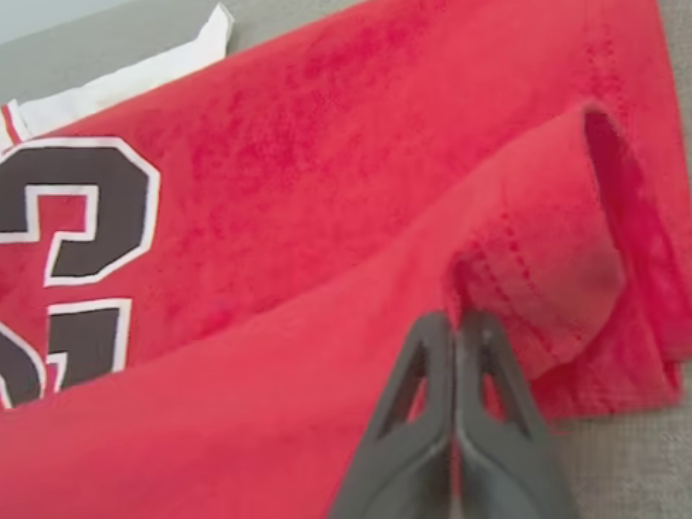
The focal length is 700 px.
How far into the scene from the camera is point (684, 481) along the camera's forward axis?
110 millimetres

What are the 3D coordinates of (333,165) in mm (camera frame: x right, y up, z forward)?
(-2, 24, 178)

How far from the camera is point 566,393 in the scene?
124 millimetres

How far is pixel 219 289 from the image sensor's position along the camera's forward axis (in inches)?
6.95

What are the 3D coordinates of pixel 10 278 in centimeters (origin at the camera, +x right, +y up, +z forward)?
(-8.5, -0.5, 19.8)

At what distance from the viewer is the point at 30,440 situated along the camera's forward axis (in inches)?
6.20

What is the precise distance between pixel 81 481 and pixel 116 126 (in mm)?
93

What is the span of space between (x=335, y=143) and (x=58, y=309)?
8.2 centimetres

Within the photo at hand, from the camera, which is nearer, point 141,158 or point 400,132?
point 400,132

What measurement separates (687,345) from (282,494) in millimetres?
80

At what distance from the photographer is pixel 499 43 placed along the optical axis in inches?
6.48

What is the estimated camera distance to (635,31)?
150mm

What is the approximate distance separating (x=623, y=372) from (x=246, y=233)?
0.328ft

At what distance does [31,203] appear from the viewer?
0.197 metres

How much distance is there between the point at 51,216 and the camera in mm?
196

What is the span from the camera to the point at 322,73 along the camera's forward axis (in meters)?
0.185

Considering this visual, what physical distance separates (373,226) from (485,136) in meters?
0.033

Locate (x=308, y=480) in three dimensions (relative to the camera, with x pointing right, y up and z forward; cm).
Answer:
(-0.6, -4.0, 13.0)

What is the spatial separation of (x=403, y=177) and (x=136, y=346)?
0.076 metres
